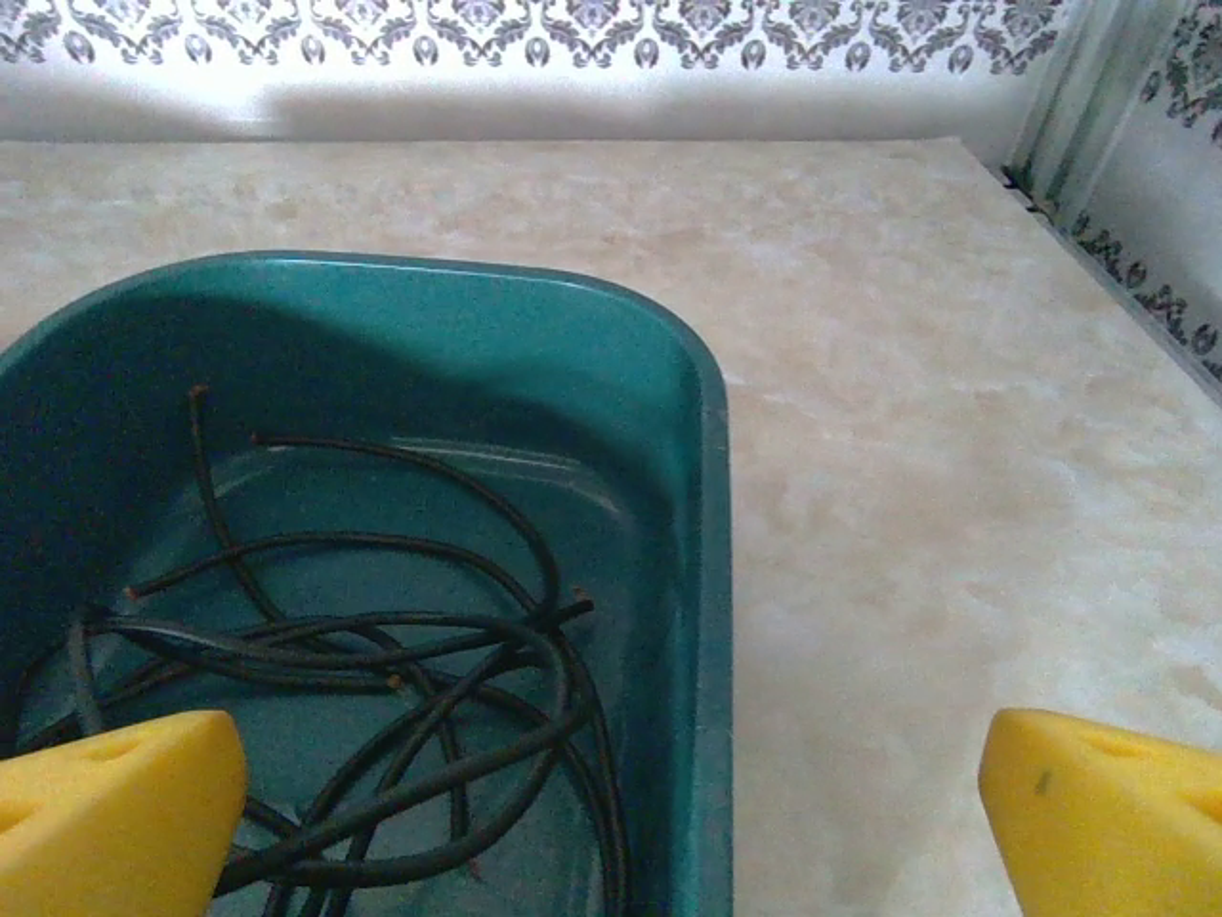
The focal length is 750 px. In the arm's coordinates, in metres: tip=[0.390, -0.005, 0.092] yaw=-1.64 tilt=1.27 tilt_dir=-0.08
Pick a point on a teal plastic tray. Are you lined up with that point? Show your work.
Teal plastic tray: pixel (562, 386)
Going straight down, the gripper lands: below the image
Error right in the image ≈ -0.013 m
Error up in the image ≈ 0.119 m
Image right, in the arm's axes = (cos(yaw), sin(yaw)) = (cos(-1.64), sin(-1.64)) = (-0.069, -0.998)
Image up, in the arm's axes = (-sin(yaw), cos(yaw)) = (0.998, -0.069)
Move = error right * image right + error up * image up = -0.013 * (-0.069, -0.998) + 0.119 * (0.998, -0.069) = (0.120, 0.005) m
Target = tip + move = (0.390, -0.005) + (0.120, 0.005) = (0.510, 0.000) m
Length of the move = sqrt(0.120^2 + 0.005^2) = 0.120 m
Lined up (within 0.02 m)? 0.120 >= 0.02, so no
